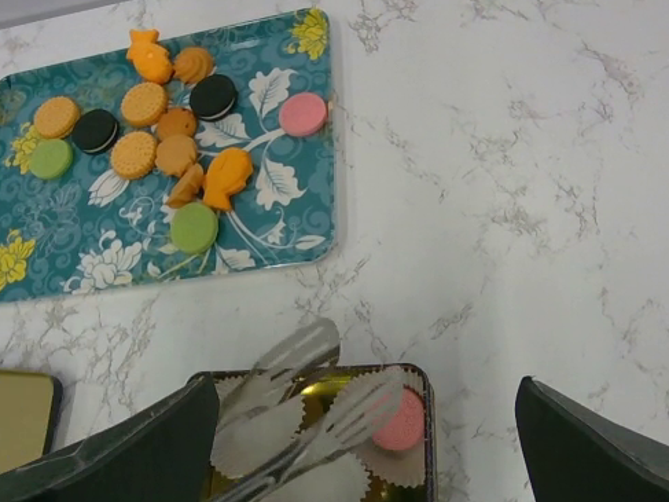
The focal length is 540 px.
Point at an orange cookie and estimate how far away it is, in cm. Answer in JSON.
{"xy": [144, 103], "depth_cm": 51.5}
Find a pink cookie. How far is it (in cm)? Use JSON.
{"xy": [304, 112], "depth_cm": 48.0}
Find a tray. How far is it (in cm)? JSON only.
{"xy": [87, 231], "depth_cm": 49.9}
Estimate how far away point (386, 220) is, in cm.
44.3
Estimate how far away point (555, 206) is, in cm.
41.7
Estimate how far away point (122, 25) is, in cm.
58.0
